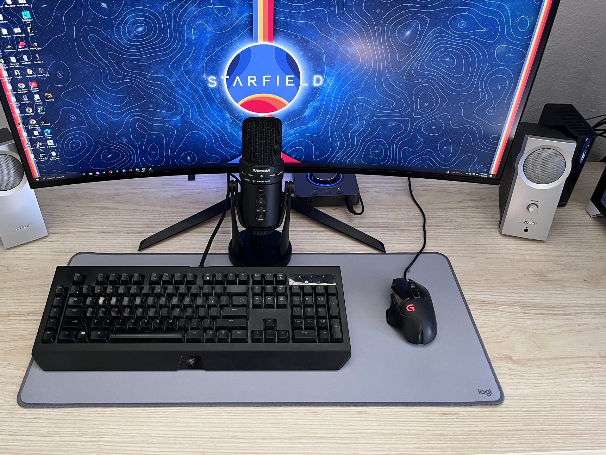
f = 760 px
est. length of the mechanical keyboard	45 cm.
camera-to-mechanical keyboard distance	114 cm.
